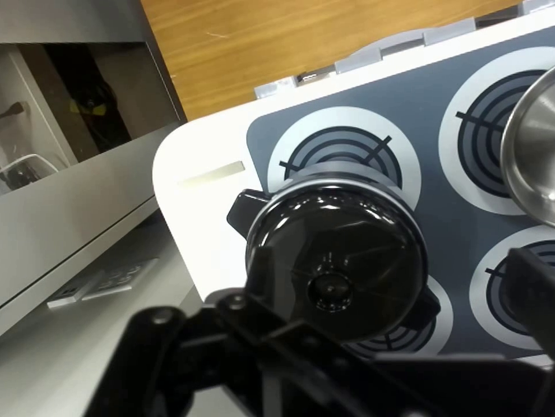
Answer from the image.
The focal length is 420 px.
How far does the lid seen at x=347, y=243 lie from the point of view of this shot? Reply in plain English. About 26.1 centimeters.
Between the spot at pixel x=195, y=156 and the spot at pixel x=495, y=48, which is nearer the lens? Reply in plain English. Looks like the spot at pixel x=495, y=48.
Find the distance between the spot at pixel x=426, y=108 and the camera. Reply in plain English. Close to 28.7 centimeters.
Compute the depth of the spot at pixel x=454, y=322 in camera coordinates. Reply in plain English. The spot at pixel x=454, y=322 sits about 35.6 centimeters away.
